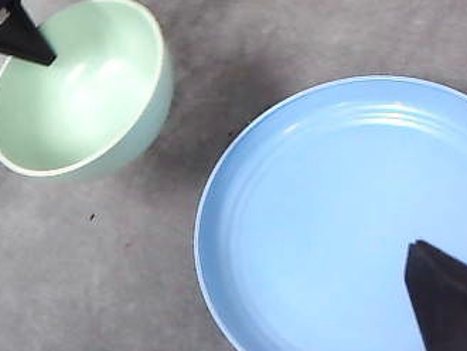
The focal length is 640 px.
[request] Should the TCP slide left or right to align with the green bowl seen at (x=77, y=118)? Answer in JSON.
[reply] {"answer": "left"}
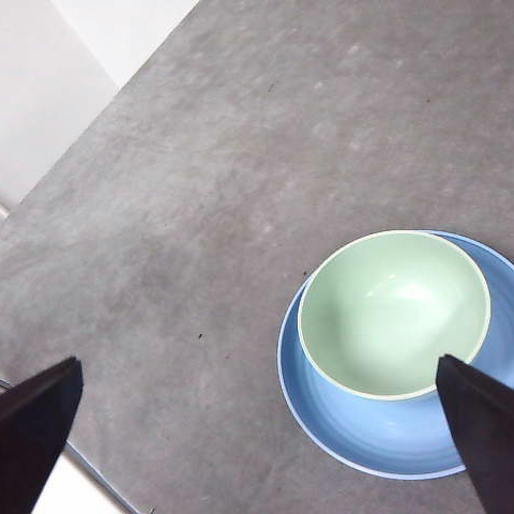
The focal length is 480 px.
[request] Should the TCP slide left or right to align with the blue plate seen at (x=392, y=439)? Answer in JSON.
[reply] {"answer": "right"}
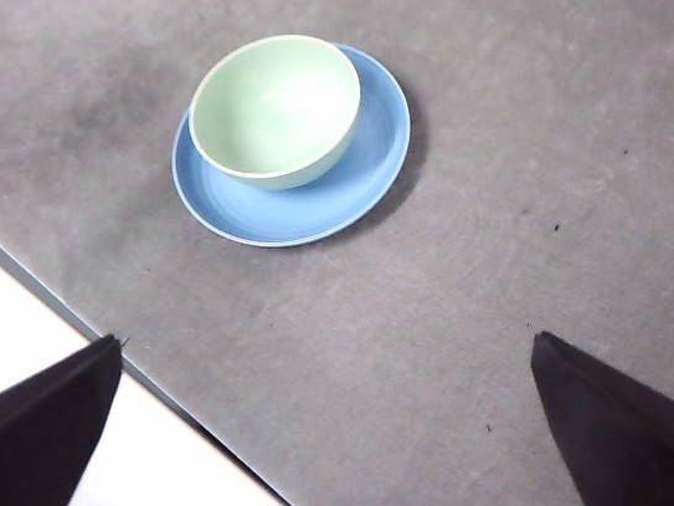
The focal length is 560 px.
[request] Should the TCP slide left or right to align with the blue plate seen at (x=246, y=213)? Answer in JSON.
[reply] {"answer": "left"}
